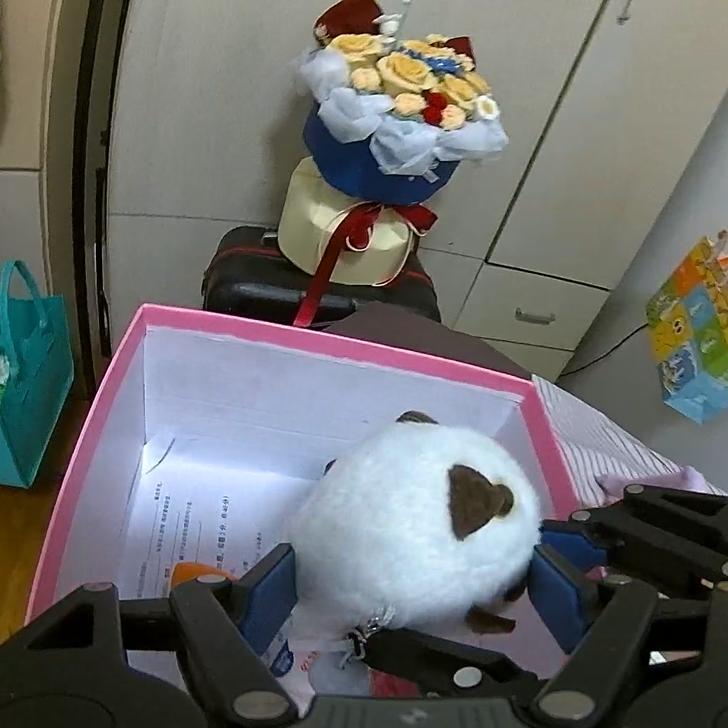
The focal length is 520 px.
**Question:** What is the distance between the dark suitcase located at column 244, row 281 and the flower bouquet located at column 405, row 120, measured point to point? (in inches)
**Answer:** Roughly 12.6 inches in a straight line.

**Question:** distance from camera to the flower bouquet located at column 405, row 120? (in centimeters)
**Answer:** The depth is 48.3 centimeters.

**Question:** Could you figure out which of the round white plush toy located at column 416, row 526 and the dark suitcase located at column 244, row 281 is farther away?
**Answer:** The dark suitcase is deeper.

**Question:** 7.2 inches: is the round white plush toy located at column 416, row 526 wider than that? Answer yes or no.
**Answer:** No.

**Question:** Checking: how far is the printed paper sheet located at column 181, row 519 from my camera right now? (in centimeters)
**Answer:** Roughly 26.4 centimeters.

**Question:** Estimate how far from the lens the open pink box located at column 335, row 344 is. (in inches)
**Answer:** I'd say 9.5 inches.

